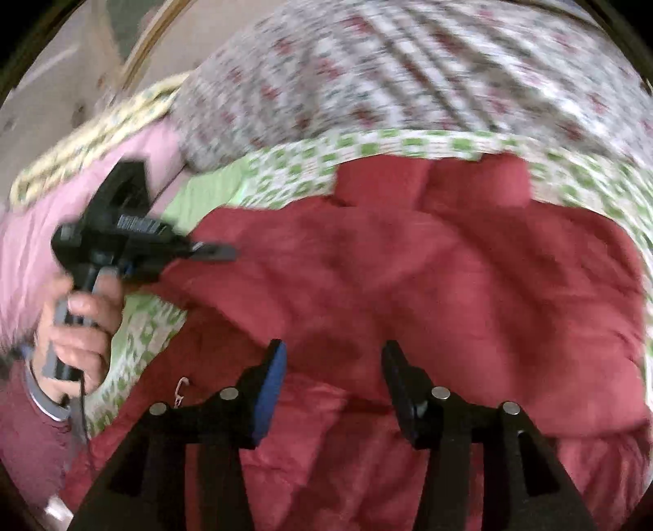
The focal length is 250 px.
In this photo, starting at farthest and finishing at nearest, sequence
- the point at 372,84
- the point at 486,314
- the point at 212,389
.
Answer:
1. the point at 372,84
2. the point at 212,389
3. the point at 486,314

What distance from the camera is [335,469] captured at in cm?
11.5

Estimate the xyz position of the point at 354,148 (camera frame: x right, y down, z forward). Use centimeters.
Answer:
(4.0, -22.8, 39.4)

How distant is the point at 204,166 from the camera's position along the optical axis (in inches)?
24.67

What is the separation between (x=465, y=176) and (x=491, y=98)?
19.0cm

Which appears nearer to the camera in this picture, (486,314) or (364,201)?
(486,314)

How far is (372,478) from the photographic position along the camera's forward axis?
4.10 inches

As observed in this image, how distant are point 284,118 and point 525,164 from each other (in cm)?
43.7

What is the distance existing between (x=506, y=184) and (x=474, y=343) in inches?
7.34

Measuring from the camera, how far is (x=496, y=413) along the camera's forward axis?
6.4 centimetres

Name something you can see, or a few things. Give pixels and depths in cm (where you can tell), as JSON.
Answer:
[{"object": "red padded jacket", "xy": [429, 286]}, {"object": "bed", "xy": [286, 180], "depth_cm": 47.4}]

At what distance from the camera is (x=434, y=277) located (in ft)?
0.531

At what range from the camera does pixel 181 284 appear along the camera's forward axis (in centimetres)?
19.5

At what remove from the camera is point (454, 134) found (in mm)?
313

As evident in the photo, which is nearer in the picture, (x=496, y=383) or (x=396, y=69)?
(x=496, y=383)

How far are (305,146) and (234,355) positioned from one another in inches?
16.02

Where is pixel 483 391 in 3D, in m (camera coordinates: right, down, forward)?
(0.085, 0.062, 0.111)

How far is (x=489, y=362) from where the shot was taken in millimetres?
120
